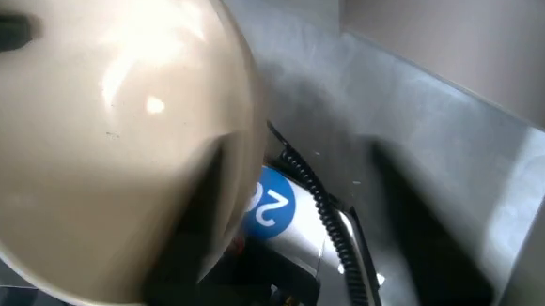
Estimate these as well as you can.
Input: Estimate the distance that separates the surface at (302, 236) and the surface at (371, 35).
Output: around 410 mm
Input: Please tell me the depth of the surface at (341, 53) as seen from the camera.
Output: around 628 mm
Input: Which is the far one, the surface at (386, 62) or the surface at (279, 161)?
Output: the surface at (386, 62)
